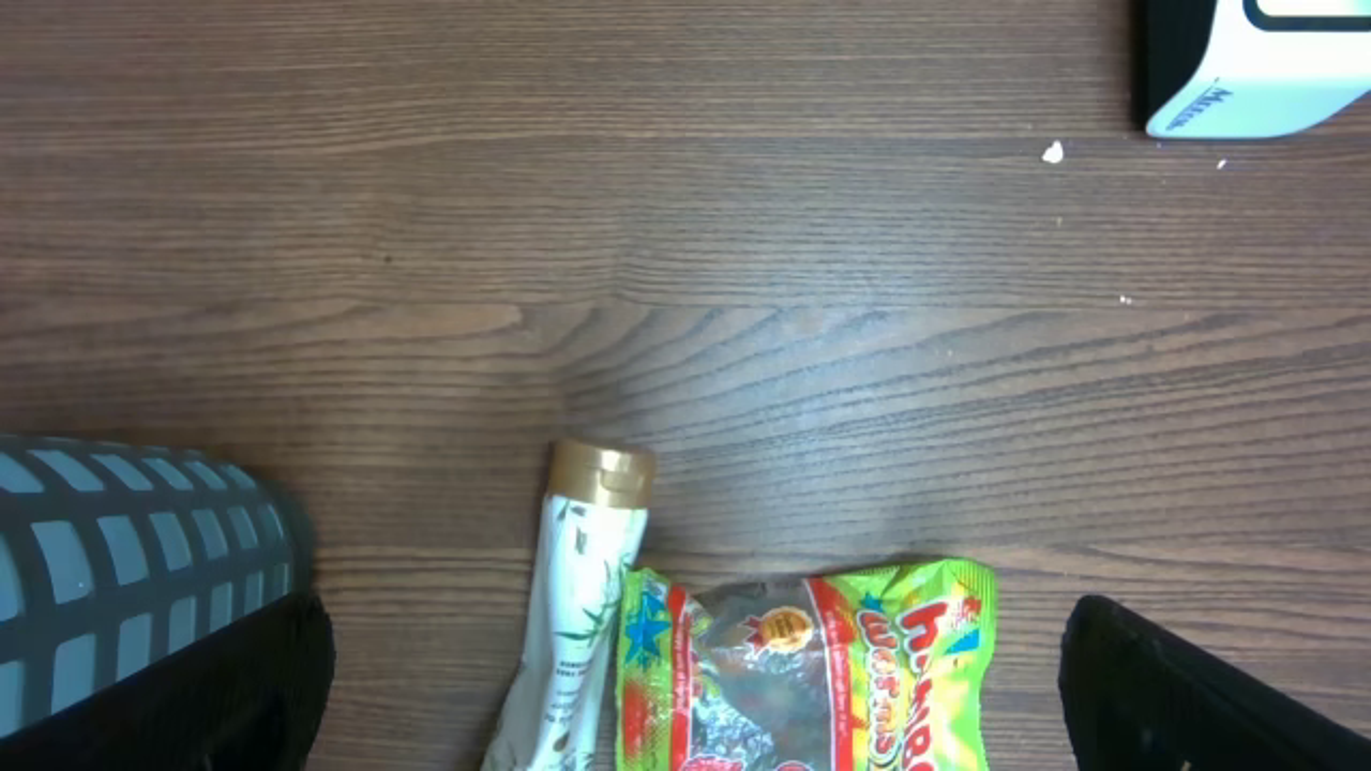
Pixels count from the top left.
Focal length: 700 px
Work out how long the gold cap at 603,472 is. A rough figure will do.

5 cm.

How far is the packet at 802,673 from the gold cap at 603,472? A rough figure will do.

12 cm.

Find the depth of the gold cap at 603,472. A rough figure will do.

30 cm.

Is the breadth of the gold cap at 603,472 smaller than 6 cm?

Yep.

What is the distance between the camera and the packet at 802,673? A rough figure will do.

31 cm.

